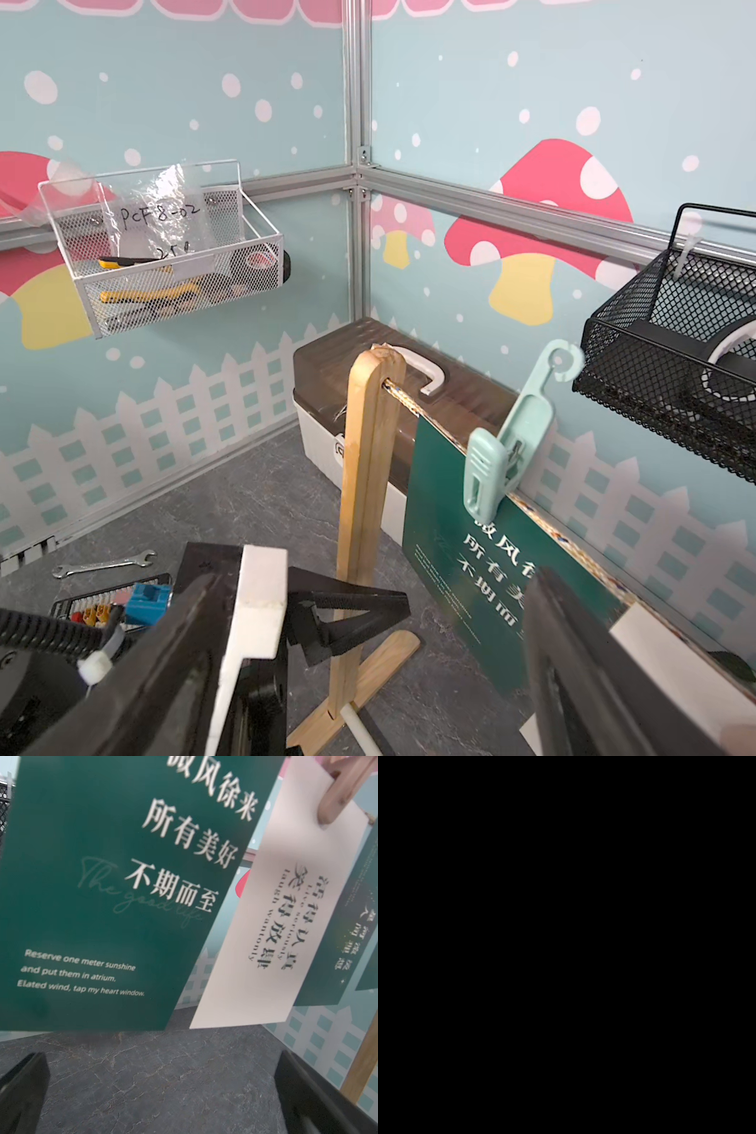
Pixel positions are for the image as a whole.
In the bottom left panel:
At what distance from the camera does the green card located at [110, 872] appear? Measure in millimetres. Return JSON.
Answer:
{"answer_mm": 95}
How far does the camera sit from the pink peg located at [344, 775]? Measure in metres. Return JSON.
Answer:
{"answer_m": 0.136}
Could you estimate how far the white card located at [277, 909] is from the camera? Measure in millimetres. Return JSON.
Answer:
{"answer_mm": 170}
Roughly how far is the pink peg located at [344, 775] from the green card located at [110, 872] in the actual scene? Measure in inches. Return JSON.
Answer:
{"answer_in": 5.4}
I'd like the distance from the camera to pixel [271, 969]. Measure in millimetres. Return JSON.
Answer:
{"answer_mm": 195}
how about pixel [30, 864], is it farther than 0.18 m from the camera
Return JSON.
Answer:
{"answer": false}
